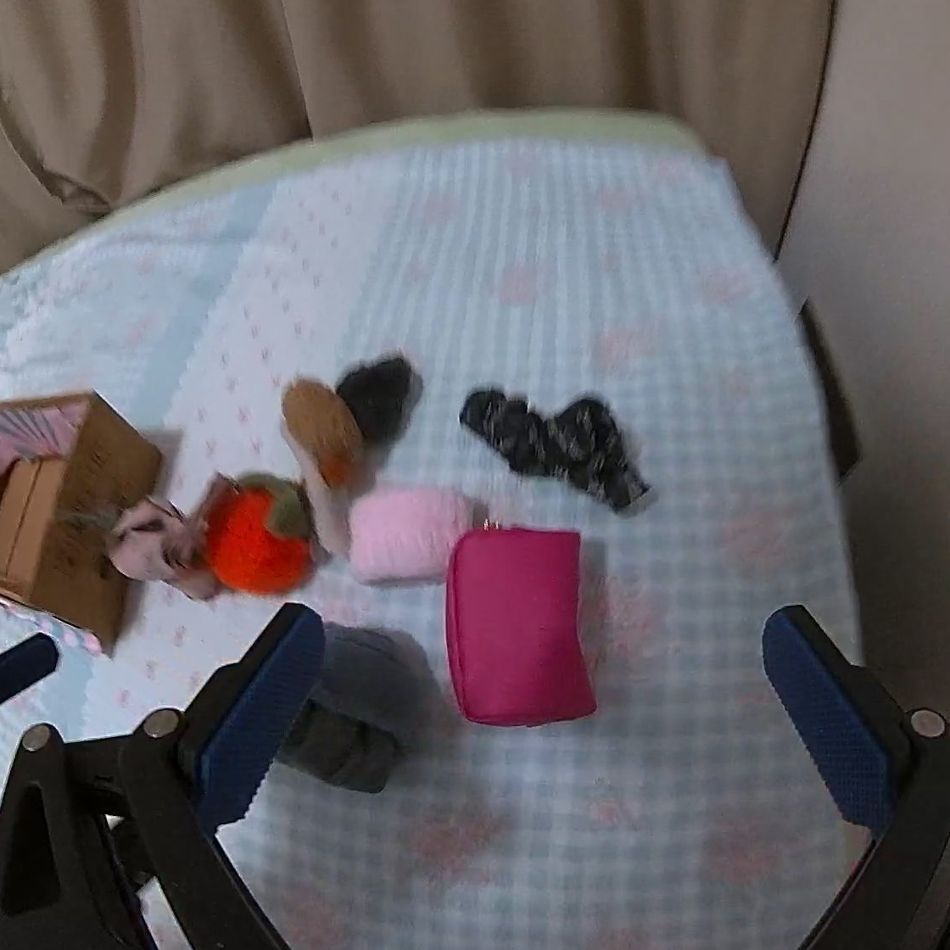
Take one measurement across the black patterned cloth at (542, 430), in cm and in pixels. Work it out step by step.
True size ≈ 11.9 cm
Endpoints: (464, 400), (637, 467)
Size in the image = √((637 − 464)² + (467 − 400)²) = 186 px
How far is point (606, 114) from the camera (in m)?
0.60
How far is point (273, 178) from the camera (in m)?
0.58
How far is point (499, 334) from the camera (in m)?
0.40
